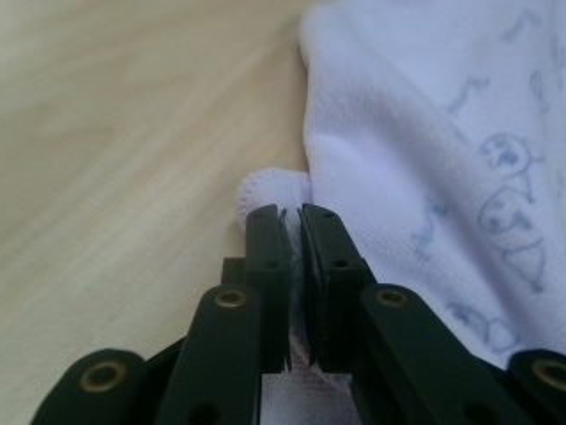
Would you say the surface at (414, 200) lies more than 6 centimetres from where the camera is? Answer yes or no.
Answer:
yes
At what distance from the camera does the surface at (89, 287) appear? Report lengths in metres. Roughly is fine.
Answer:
0.11 metres
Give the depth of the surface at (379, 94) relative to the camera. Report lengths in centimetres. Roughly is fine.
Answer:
15 centimetres
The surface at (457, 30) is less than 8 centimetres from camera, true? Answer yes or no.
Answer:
no
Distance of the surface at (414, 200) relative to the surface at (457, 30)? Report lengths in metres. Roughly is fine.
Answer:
0.12 metres
